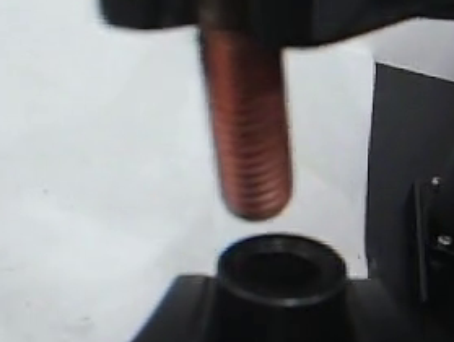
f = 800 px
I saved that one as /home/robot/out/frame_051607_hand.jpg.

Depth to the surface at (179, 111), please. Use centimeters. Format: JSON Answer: {"result_cm": 55.6}
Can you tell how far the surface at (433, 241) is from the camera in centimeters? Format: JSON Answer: {"result_cm": 45.7}
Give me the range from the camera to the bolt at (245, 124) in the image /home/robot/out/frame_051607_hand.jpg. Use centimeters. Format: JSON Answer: {"result_cm": 8.7}
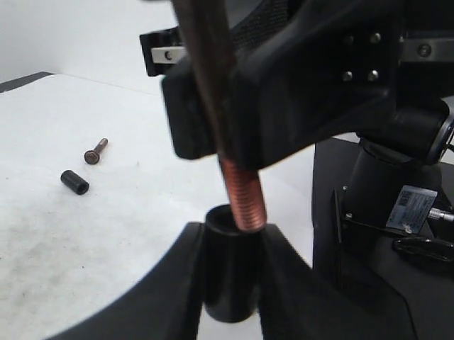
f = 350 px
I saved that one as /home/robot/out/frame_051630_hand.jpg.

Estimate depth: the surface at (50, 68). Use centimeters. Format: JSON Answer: {"result_cm": 78.5}
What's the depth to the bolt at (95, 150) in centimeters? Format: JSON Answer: {"result_cm": 50.0}
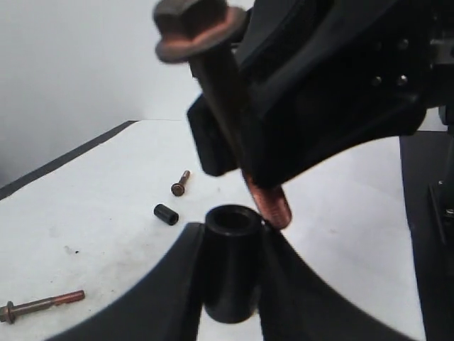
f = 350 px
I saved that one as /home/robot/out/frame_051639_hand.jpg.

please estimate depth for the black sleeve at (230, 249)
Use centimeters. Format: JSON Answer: {"result_cm": 10.2}
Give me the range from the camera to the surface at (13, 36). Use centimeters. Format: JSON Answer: {"result_cm": 89.6}
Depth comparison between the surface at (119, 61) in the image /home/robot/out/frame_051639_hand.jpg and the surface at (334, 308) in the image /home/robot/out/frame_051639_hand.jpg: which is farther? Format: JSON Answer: {"result": "surface at (119, 61) in the image /home/robot/out/frame_051639_hand.jpg"}
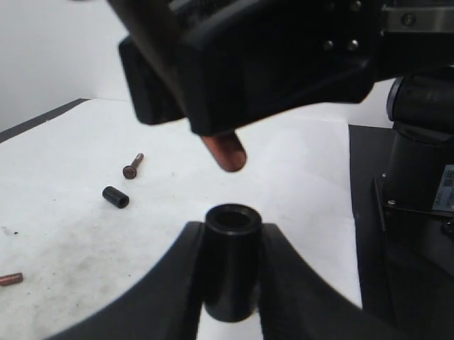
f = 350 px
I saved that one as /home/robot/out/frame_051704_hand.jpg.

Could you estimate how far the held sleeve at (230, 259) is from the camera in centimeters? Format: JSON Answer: {"result_cm": 10.4}
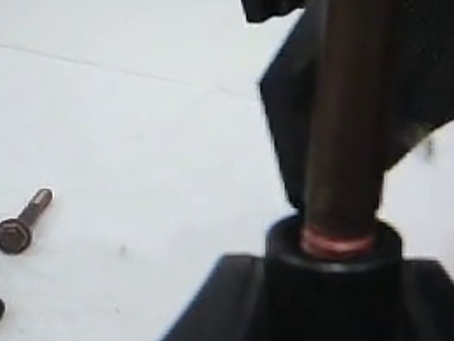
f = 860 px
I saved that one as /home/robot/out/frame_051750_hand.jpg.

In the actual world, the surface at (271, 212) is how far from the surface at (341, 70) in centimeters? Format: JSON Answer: {"result_cm": 48.8}
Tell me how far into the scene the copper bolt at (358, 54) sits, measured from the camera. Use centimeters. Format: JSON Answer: {"result_cm": 9.1}
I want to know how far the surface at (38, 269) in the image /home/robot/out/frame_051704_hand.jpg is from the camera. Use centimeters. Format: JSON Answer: {"result_cm": 34.2}
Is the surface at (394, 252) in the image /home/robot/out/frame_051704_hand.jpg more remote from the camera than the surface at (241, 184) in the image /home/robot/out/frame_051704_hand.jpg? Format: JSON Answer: {"result": false}
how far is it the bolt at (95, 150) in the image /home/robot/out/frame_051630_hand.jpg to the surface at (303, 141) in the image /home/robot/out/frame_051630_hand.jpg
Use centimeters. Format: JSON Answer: {"result_cm": 46.1}
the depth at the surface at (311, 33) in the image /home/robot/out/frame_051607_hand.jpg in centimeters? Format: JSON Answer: {"result_cm": 7.3}
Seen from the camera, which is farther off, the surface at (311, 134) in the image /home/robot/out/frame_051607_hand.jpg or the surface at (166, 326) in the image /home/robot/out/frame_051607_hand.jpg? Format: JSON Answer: {"result": "surface at (311, 134) in the image /home/robot/out/frame_051607_hand.jpg"}
